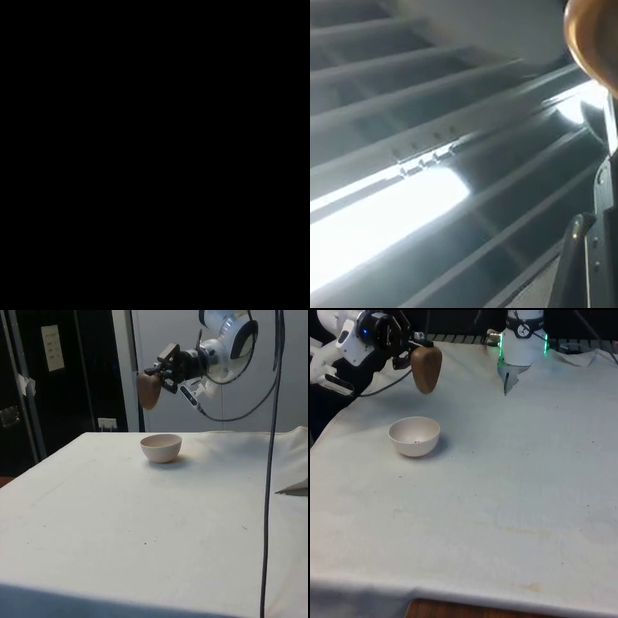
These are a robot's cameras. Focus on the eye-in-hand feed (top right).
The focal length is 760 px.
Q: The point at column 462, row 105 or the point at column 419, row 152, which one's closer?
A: The point at column 419, row 152 is nearer.
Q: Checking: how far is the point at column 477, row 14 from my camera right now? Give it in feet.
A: Around 12.7 ft.
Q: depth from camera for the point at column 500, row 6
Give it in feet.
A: Close to 13.4 ft.
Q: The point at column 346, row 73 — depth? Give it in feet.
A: The point at column 346, row 73 sits about 9.7 ft away.
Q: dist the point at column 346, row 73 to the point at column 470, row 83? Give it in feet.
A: Approximately 2.4 ft.
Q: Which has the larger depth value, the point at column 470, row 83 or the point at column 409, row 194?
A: The point at column 470, row 83 is the farther one.
